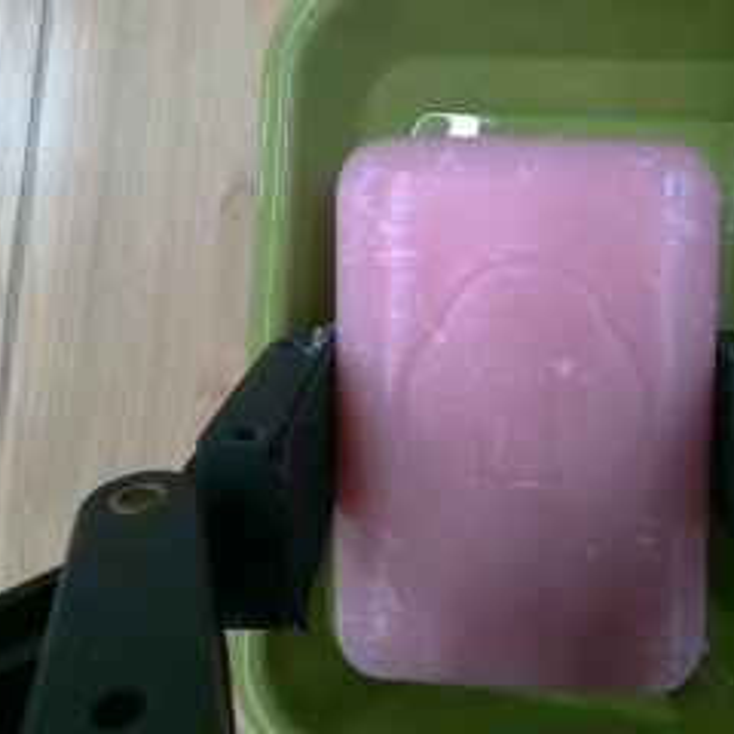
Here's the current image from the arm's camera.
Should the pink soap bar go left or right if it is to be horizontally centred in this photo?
Left.

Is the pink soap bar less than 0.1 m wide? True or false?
True.

